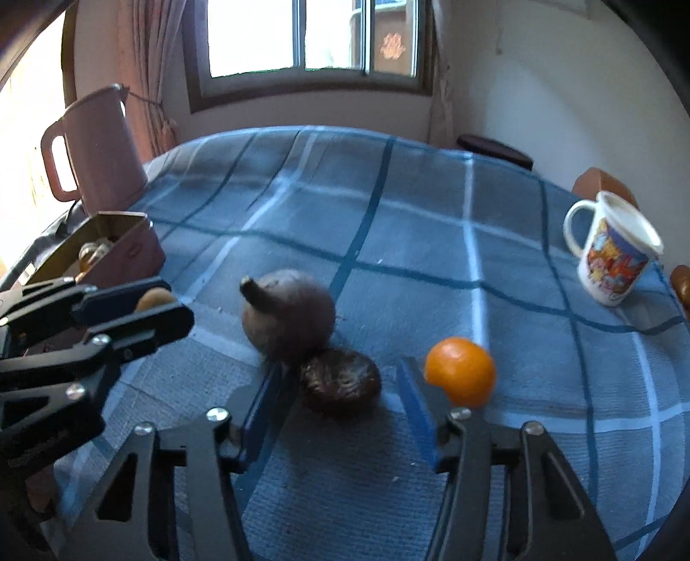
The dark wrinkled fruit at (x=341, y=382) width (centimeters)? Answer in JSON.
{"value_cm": 3.7}
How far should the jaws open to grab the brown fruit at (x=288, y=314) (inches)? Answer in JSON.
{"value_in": 1.9}
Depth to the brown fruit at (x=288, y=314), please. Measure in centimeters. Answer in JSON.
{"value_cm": 12.0}
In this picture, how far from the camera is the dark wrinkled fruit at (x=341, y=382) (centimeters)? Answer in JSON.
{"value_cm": 11.3}
